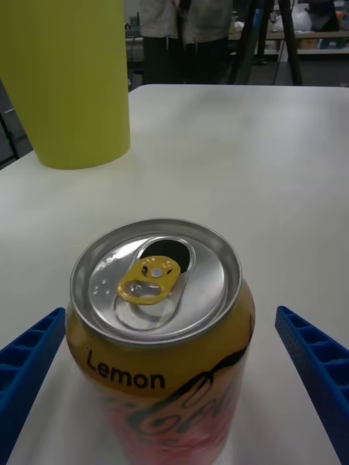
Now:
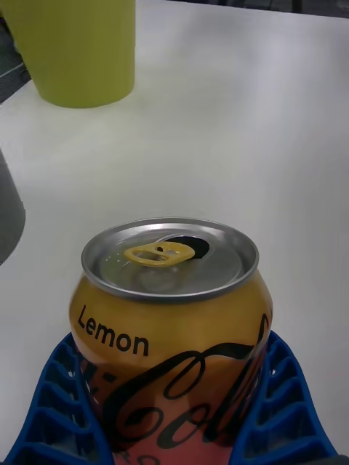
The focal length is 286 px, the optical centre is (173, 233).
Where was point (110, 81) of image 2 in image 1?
[104, 143]
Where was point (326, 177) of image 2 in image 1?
[327, 228]
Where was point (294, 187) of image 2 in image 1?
[288, 238]
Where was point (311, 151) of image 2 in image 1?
[309, 202]
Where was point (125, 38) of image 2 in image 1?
[118, 105]
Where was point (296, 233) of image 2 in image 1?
[289, 291]
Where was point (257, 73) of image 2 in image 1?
[254, 134]
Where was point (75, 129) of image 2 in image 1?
[64, 187]
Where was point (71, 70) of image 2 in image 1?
[65, 134]
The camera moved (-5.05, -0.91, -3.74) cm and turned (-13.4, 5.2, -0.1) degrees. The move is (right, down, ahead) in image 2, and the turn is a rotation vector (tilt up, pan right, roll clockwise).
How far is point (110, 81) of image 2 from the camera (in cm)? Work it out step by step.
In image 1: (104, 143)
Lens distortion: small
Without the rotation = (104, 143) rotated by (13.4, -5.2, 0.1) degrees = (66, 58)
Parallax in x = 66 − 110 = -44 px
Pixels from centre = 66 − 173 = -107 px
Depth = (focal length × move right − pixels from centre × move ahead) ÷ parallax = (286 × (-5.05) − (-107) × (-3.74)) ÷ (-44) = (-1444.3 − 400.18) ÷ (-44) = -1844.48 ÷ (-44) = 41.9 cm
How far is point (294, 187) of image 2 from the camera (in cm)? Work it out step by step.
In image 1: (288, 238)
Lens distortion: small
Without the rotation = (288, 238) rotated by (13.4, -5.2, 0.1) degrees = (261, 171)
Parallax in x = 261 − 294 = -33 px
Pixels from centre = 261 − 173 = 88 px
Depth = (focal length × move right − pixels from centre × move ahead) ÷ parallax = (286 × (-5.05) − 88 × (-3.74)) ÷ (-33) = (-1444.3 − (-329.12)) ÷ (-33) = -1115.18 ÷ (-33) = 33.8 cm
